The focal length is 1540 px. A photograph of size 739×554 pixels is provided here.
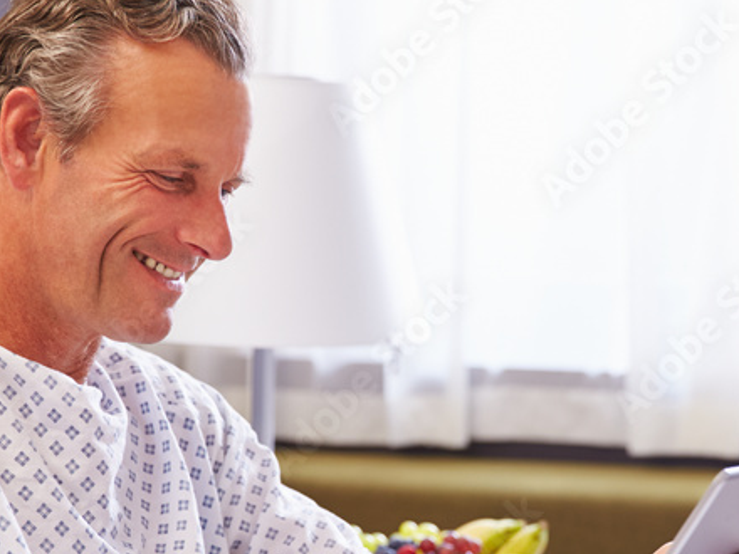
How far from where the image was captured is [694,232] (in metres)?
2.99

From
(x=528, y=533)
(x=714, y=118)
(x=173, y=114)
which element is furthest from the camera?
(x=714, y=118)

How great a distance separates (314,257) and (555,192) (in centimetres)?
100

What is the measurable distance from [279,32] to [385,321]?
1.16m

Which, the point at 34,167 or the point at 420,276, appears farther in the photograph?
the point at 420,276

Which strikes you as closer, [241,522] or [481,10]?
[241,522]

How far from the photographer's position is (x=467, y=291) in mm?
3160

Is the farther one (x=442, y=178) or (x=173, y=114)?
(x=442, y=178)

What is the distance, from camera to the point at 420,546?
201cm

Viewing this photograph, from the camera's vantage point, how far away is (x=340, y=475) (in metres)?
3.08

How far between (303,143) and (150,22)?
817 mm

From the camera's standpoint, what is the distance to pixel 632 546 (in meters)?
2.85

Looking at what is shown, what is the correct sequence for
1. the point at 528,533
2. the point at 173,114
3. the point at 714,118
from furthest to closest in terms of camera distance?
the point at 714,118
the point at 528,533
the point at 173,114

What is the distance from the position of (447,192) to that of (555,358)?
407 mm

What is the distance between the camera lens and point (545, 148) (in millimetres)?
3116

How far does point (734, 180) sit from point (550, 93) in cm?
43

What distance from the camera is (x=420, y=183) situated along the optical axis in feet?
10.5

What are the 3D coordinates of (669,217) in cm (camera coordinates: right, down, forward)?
(59, -12, 300)

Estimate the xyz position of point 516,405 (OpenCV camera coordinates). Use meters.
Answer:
(0.30, 0.27, 3.16)

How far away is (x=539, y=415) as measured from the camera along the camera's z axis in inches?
124

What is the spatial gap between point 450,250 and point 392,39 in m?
0.45

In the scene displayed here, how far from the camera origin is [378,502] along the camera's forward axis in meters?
3.01

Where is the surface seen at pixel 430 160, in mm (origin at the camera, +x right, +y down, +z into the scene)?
(128, -240, 3191)
